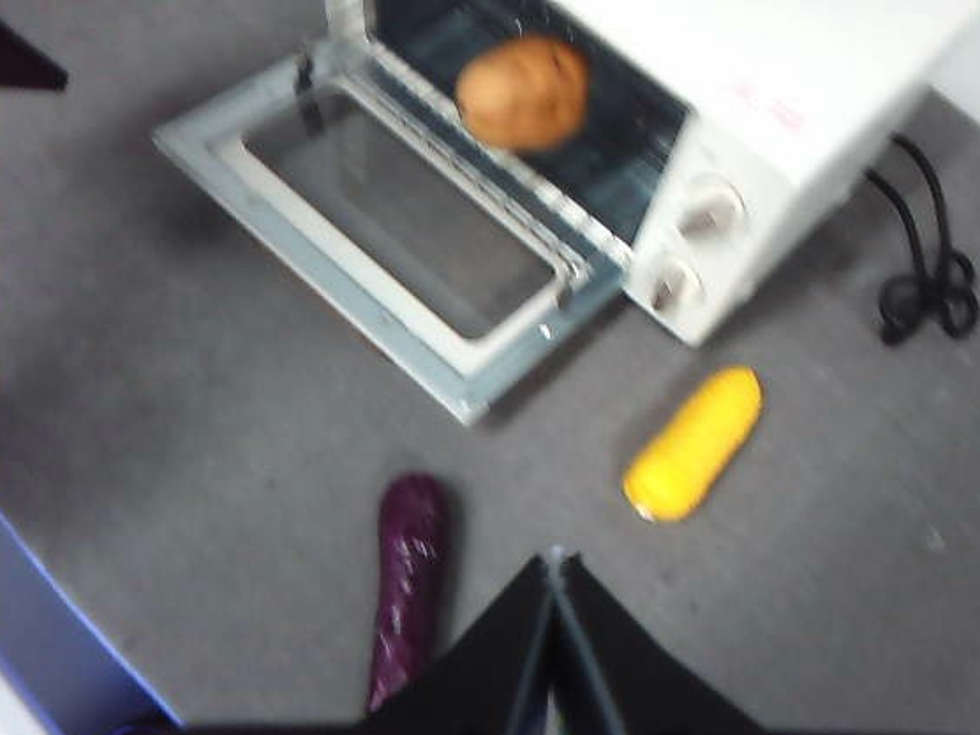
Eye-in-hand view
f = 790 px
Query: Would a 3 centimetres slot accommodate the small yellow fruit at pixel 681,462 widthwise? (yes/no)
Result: no
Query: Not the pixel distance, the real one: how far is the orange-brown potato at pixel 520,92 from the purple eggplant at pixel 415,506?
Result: 25.2 centimetres
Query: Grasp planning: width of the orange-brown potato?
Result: 8.1 centimetres
